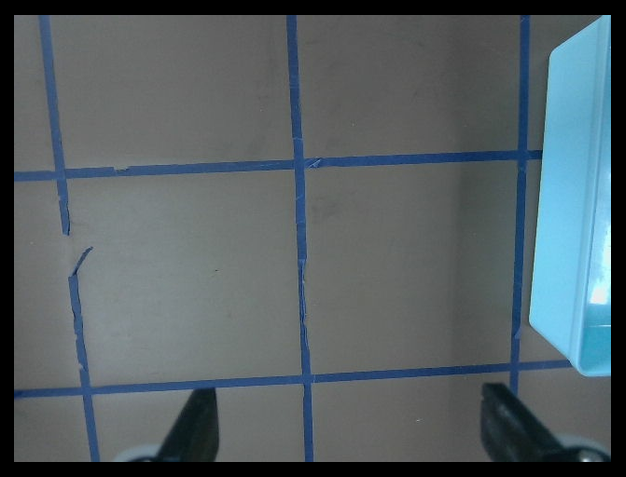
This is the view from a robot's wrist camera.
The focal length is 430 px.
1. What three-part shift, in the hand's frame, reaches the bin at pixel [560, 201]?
22.7 centimetres right, 6.4 centimetres up and 27.2 centimetres forward from the fingertips.
